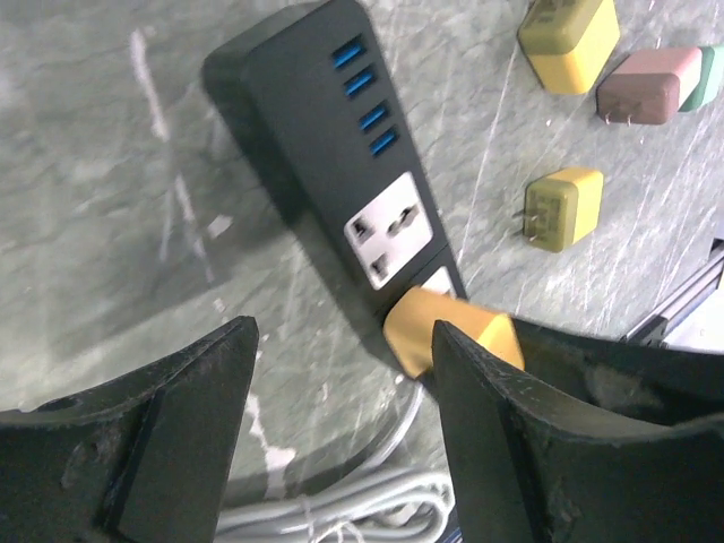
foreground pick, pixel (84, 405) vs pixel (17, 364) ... Pixel (84, 405)
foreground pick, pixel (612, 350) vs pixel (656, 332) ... Pixel (612, 350)
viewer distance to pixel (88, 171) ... 130mm
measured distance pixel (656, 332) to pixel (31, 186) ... 570mm
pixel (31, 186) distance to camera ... 123mm
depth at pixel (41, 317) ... 135mm
